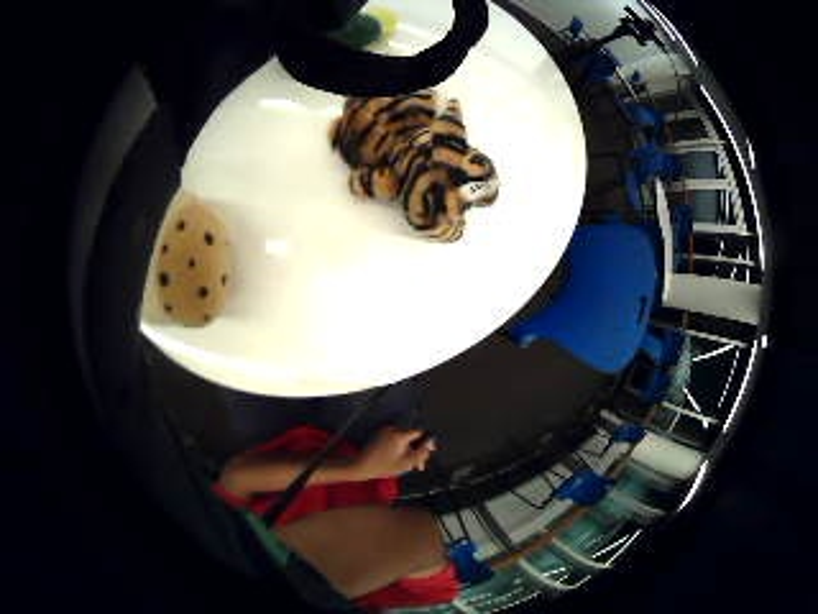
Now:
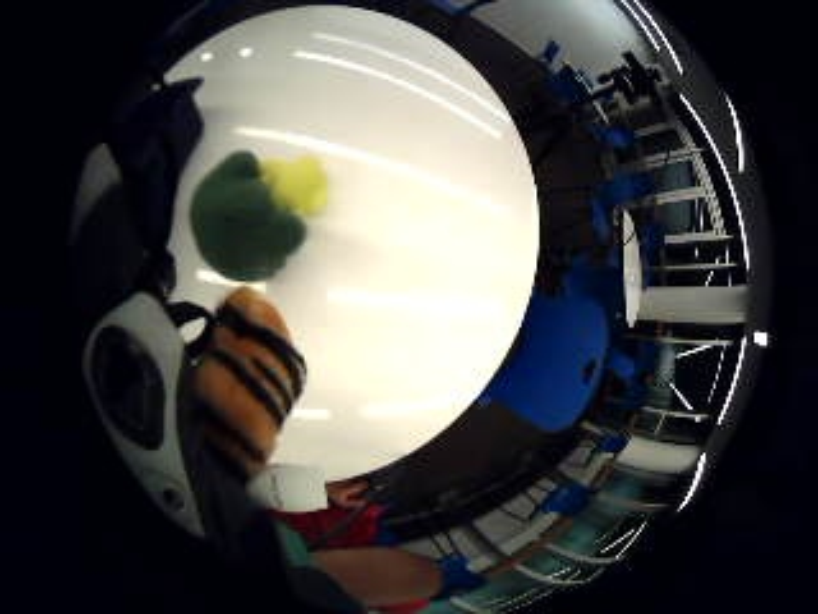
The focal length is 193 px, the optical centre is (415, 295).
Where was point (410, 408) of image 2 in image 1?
[479, 253]
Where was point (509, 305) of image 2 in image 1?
[574, 180]
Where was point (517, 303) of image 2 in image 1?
[580, 182]
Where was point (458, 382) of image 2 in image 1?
[532, 243]
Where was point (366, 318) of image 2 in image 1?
hidden
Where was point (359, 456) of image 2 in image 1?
[401, 323]
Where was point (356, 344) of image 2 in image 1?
hidden
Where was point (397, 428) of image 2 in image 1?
[460, 283]
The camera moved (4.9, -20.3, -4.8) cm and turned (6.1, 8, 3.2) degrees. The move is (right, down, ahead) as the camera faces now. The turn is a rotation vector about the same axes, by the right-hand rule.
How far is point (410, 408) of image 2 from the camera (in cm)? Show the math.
Same point in image 1: (479, 253)
Lens distortion: too large to triangulate
Estimated depth: about 27.3 cm
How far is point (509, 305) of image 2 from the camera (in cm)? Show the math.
Same point in image 1: (574, 180)
Lens distortion: too large to triangulate
Estimated depth: about 33.8 cm
